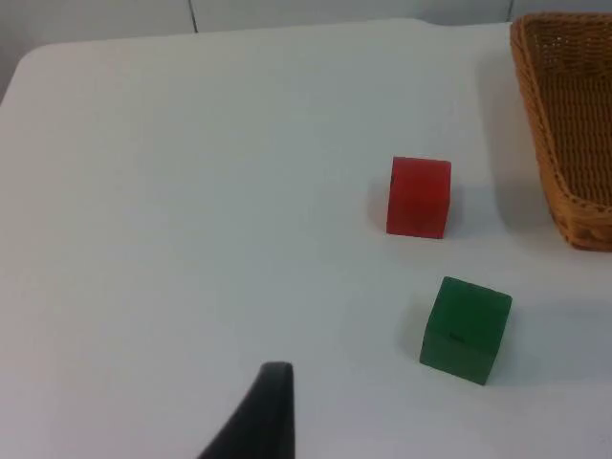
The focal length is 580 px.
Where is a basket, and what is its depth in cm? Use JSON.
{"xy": [561, 50], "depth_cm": 63.1}
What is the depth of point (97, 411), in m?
0.42
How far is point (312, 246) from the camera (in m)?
0.51
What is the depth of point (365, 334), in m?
0.45
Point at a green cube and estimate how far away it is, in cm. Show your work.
Location: (466, 324)
Edges: (451, 373), (478, 286)
Size in pixels = √((478 − 451)² + (373 − 286)²) = 91 px
Real size ≈ 6.5 cm
Distance from the camera = focal length × real size / size in pixels = 580 × 6.5 / 91 = 41.4 cm
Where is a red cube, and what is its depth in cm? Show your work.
Location: (419, 196)
Edges: (416, 235), (423, 159)
Size in pixels = √((423 − 416)² + (235 − 159)²) = 76 px
Real size ≈ 6.5 cm
Distance from the camera = focal length × real size / size in pixels = 580 × 6.5 / 76 = 49.6 cm
